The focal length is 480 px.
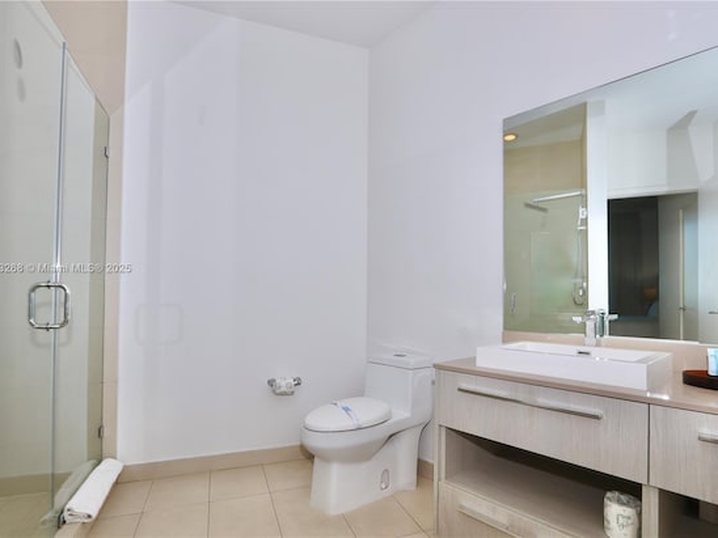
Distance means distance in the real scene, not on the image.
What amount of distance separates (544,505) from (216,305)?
1.99 m

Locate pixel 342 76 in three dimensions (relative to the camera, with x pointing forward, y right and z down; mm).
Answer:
(3201, -105, -1279)

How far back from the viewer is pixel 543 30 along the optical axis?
2.10 meters

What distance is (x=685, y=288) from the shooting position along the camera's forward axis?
1.60 meters

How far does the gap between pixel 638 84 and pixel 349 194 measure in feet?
6.04

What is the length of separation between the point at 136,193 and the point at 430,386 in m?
1.91

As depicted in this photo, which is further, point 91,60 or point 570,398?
point 91,60

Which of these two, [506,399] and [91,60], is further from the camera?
[91,60]

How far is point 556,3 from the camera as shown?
205 cm

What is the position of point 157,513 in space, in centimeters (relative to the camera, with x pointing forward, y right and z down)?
(225, -92, 112)

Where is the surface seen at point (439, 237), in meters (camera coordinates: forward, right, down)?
(2.60, 0.44, -0.17)

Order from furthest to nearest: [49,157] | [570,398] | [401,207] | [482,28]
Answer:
[401,207]
[482,28]
[49,157]
[570,398]

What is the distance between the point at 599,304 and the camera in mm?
1861

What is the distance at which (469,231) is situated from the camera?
2.43 metres

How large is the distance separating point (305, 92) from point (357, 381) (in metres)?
1.90

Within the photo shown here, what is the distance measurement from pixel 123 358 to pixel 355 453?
1375 millimetres

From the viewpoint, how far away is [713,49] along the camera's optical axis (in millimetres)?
1527

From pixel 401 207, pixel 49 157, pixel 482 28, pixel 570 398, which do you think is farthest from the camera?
pixel 401 207

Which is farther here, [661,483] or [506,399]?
[506,399]

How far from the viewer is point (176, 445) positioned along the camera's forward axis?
8.92 ft

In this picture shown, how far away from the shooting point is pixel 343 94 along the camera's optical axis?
3.20 metres

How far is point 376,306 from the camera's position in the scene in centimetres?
310

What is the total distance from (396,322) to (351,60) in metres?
1.77
